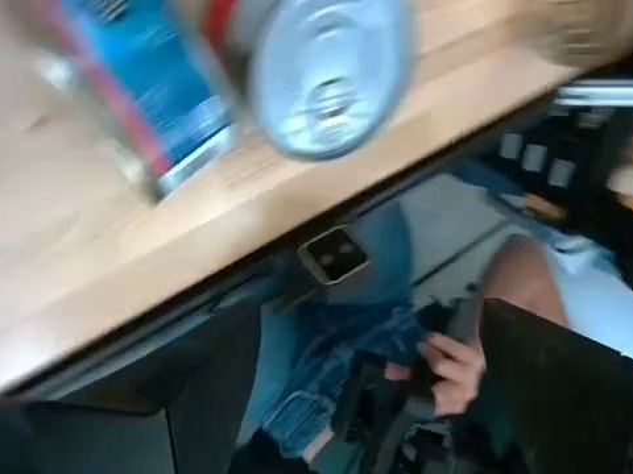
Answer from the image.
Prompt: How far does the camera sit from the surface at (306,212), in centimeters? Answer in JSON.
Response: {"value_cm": 33.1}

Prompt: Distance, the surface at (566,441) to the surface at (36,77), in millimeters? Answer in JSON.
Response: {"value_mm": 228}

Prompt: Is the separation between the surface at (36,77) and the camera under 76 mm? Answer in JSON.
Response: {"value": false}

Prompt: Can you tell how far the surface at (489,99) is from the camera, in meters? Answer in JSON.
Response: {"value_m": 0.384}

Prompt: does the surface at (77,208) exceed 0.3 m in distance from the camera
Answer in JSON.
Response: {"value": false}

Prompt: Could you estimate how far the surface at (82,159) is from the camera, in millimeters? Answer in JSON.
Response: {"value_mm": 217}

